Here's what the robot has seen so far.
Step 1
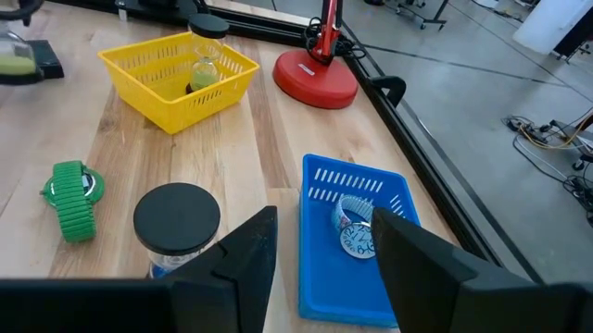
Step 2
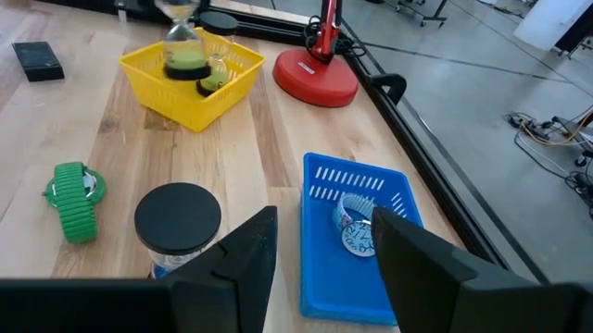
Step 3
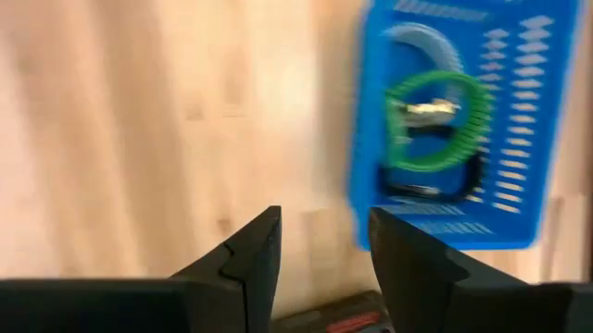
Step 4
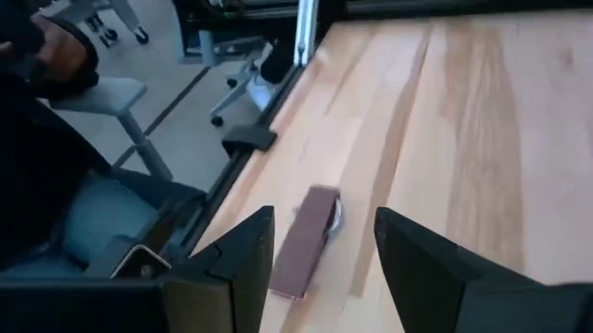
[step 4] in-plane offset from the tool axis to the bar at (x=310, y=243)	Left by 1 mm and down by 64 mm.
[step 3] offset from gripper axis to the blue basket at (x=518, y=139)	Right by 124 mm and up by 9 mm.
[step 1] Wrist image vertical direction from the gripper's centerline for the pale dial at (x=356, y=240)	Down.
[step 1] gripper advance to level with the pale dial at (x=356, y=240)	151 mm.
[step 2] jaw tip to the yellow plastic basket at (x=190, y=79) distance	228 mm.
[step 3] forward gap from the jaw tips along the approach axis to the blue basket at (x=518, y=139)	80 mm.
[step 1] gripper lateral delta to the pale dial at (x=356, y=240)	Right by 47 mm.
